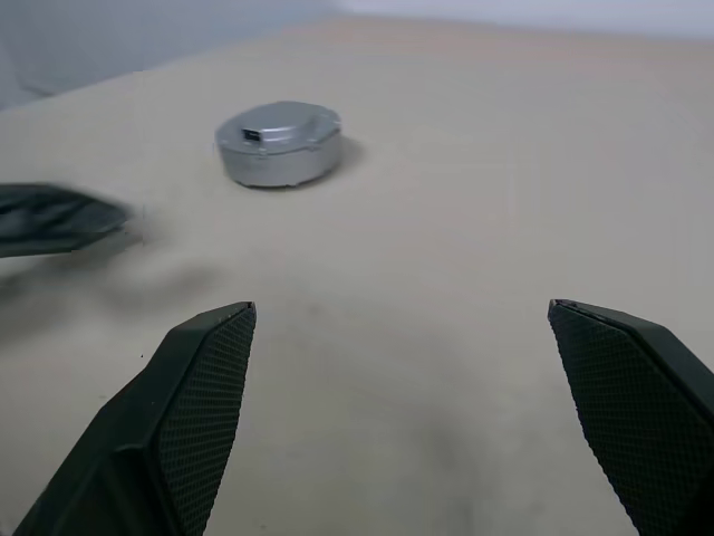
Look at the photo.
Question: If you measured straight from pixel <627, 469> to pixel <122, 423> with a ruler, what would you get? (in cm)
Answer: The actual distance between pixel <627, 469> and pixel <122, 423> is close to 8.0 centimeters.

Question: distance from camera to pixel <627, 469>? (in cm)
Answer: Pixel <627, 469> lies at roughly 7.4 centimeters from the camera.

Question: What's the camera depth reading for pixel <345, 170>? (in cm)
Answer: Pixel <345, 170> has a depth from the camera of 32.3 centimeters.

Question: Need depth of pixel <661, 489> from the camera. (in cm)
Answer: From where the picture was taken, pixel <661, 489> is about 6.6 centimeters away.

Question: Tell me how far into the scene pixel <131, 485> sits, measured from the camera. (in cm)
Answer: Pixel <131, 485> is at a depth of 5.7 centimeters.

